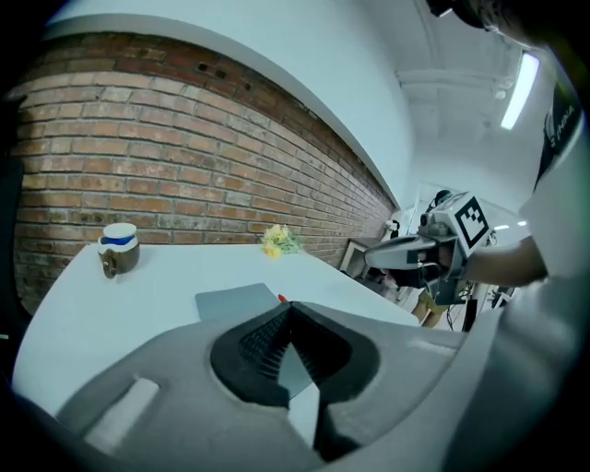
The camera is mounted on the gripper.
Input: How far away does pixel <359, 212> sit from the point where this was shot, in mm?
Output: 1354
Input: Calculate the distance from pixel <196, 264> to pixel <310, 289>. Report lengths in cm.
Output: 30.8
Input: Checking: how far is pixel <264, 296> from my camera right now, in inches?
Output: 10.9
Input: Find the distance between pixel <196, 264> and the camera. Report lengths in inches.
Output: 12.6
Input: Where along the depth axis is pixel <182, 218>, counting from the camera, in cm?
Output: 43.9
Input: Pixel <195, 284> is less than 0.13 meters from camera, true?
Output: no
